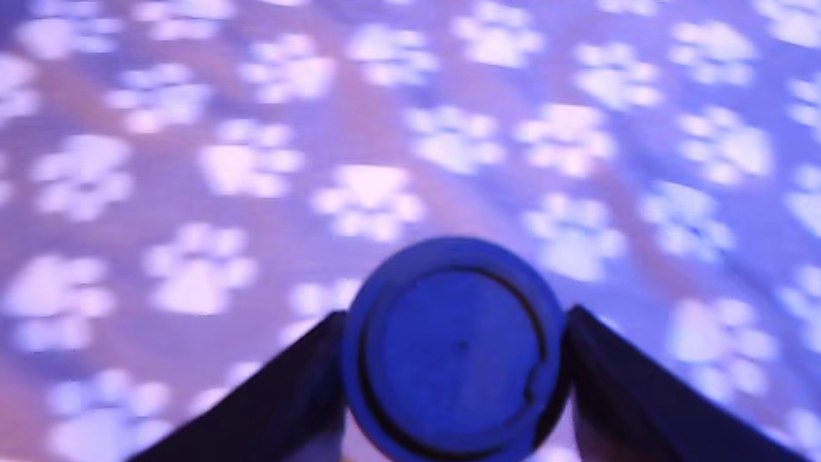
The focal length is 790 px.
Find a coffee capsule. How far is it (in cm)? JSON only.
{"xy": [454, 357], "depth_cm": 11.7}
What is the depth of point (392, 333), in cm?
11.8
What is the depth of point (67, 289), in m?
0.253
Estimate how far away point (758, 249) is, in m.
0.273
